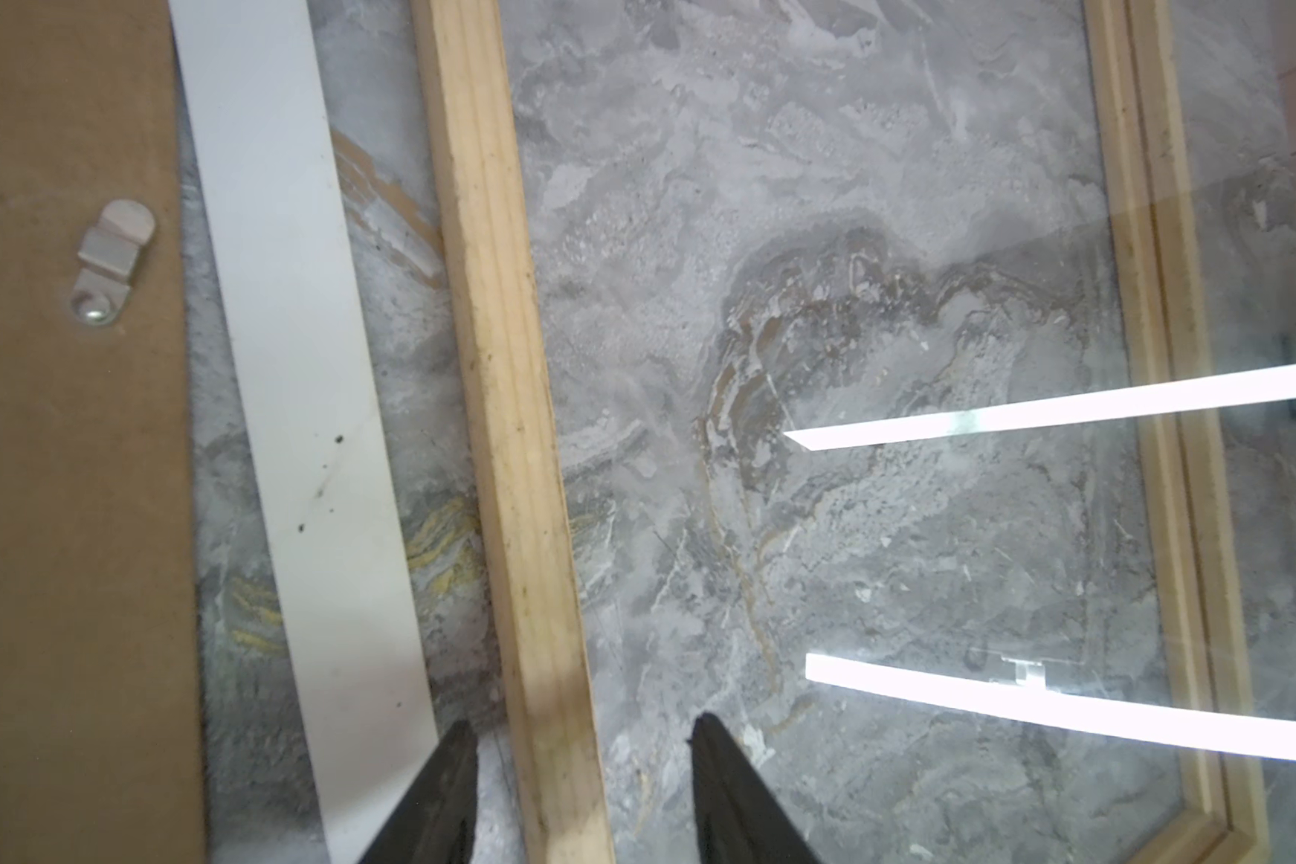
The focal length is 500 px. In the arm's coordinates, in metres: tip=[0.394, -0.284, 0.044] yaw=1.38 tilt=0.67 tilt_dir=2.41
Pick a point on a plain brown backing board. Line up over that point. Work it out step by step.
Plain brown backing board: pixel (40, 599)
Spot straight below the gripper: (561, 727)
Offset right in the image ≈ -0.090 m
Offset up in the image ≈ 0.028 m
Image right, in the arm's axes = (cos(yaw), sin(yaw)) = (cos(1.38), sin(1.38)) = (0.190, 0.982)
Image up, in the arm's axes = (-sin(yaw), cos(yaw)) = (-0.982, 0.190)
Move = offset right · image right + offset up · image up = -0.090 · (0.190, 0.982) + 0.028 · (-0.982, 0.190) = (-0.045, -0.083) m
Target = tip + move = (0.394, -0.284) + (-0.045, -0.083) = (0.349, -0.367) m
Distance to move = √((-0.045)² + (-0.083)²) = 0.094 m
Already lined up (within 0.02 m)? 0.094 ≥ 0.02, so no
